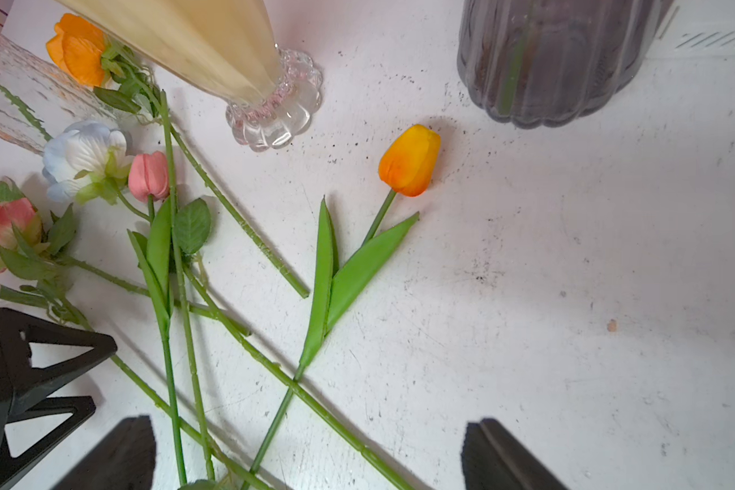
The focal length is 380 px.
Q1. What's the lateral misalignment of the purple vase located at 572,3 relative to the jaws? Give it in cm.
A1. 11.6cm to the right.

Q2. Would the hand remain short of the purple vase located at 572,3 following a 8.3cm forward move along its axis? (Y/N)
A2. Y.

